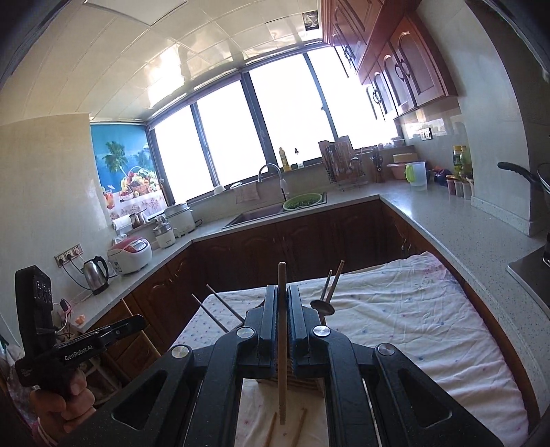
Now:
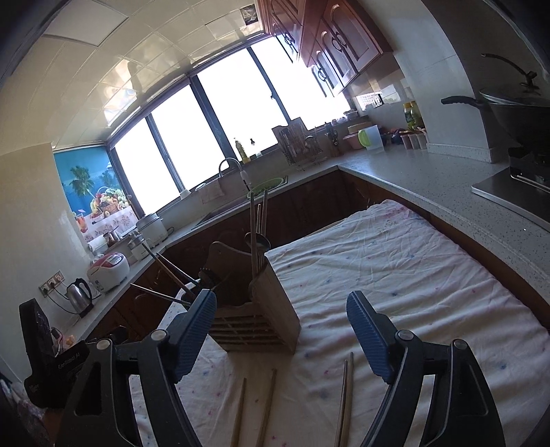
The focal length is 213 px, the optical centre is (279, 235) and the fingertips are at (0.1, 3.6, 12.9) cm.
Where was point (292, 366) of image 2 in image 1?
[321, 410]
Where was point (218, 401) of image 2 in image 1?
[245, 428]
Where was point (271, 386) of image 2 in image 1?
[300, 424]
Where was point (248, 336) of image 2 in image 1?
[282, 372]
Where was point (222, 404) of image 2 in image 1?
[250, 432]
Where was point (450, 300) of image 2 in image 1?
[464, 374]
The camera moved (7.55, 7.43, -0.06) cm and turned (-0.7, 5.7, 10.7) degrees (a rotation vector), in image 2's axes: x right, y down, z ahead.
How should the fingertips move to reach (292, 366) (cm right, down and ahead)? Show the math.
In image 1: (321, 410)
Lens distortion: too large to triangulate
Depth ≈ 26.7 cm
Right of the camera ≈ 1.9 cm
Down from the camera ≈ 19.1 cm
Offset = (right, down, depth) - fingertips = (1.9, 19.1, 26.7) - (0.1, 3.6, 12.9) = (1.8, 15.5, 13.8) cm
Between the fingers? no
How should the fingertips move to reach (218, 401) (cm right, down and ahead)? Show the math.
In image 1: (245, 428)
Lens distortion: too large to triangulate
Depth ≈ 24.5 cm
Right of the camera ≈ -9.5 cm
Down from the camera ≈ 25.6 cm
Offset = (right, down, depth) - fingertips = (-9.5, 25.6, 24.5) - (0.1, 3.6, 12.9) = (-9.6, 22.0, 11.6) cm
Between the fingers? no
